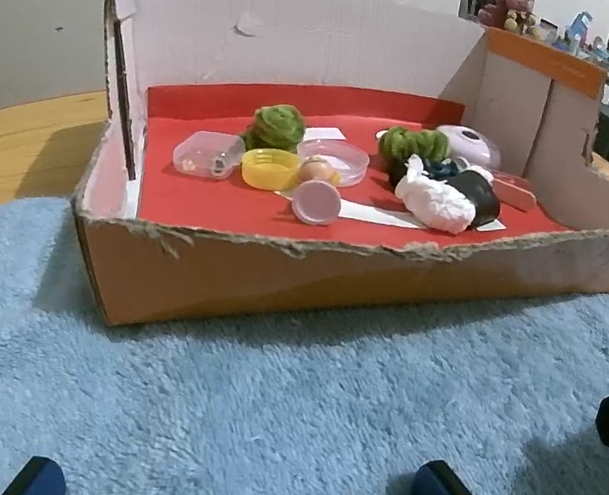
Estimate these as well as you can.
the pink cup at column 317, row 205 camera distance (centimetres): 18.3
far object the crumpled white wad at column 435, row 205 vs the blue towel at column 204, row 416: crumpled white wad
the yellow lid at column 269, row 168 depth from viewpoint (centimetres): 21.4
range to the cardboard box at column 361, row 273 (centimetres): 12.5
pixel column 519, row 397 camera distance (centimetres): 13.6
